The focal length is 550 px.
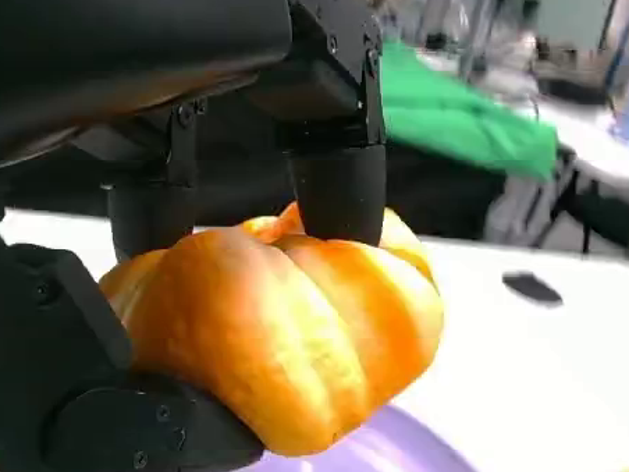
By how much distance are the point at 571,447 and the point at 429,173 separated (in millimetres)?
444

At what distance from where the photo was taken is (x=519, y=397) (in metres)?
0.362

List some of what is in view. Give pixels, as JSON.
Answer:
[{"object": "bread", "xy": [281, 337]}]

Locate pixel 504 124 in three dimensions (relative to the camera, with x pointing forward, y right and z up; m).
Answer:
(0.723, 0.251, 0.148)

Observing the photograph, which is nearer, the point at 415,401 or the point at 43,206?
the point at 415,401

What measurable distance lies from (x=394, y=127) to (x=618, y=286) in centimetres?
30.5

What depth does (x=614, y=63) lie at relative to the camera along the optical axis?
194.64 inches

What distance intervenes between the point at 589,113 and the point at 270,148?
0.953 meters

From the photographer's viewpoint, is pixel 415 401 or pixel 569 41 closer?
pixel 415 401

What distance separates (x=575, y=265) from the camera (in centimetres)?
58.8

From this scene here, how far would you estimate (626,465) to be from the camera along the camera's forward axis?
32.5cm

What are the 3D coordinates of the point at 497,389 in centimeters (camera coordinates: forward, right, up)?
(36.4, 11.9, -10.0)

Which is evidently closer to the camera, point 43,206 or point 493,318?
point 493,318

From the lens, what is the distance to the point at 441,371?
0.368m

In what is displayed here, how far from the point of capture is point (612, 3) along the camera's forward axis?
91.3 centimetres

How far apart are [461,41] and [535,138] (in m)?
0.668

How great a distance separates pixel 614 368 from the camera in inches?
16.47

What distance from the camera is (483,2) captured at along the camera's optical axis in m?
1.179
